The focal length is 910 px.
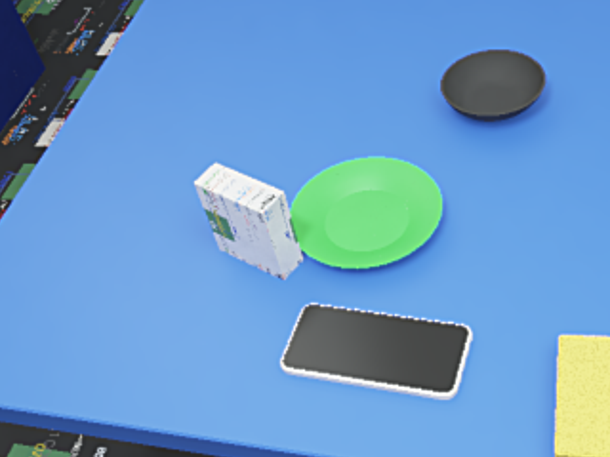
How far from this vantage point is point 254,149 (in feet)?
3.217

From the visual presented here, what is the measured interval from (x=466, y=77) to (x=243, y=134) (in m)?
0.245

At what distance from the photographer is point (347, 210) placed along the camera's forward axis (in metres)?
0.885

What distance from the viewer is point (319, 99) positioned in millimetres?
1018

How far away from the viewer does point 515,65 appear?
38.15 inches

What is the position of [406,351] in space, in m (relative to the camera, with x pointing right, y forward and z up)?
(0.085, 0.750, -0.102)

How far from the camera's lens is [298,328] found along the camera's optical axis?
2.589 feet

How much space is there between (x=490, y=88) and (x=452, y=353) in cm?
34.9

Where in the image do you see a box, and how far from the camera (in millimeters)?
(250,219), 802 millimeters

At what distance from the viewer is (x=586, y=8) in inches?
41.11

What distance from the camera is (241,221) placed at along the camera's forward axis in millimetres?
816

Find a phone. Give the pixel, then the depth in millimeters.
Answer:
(378, 351), 756 millimeters

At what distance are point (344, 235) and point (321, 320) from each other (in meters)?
0.106

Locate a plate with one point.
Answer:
(366, 212)

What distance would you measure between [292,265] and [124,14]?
2.030m

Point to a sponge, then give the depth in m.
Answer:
[605, 406], 0.658 m

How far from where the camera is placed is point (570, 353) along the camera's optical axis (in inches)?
27.43

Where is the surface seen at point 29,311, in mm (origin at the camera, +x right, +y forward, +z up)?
(-260, 877, -79)
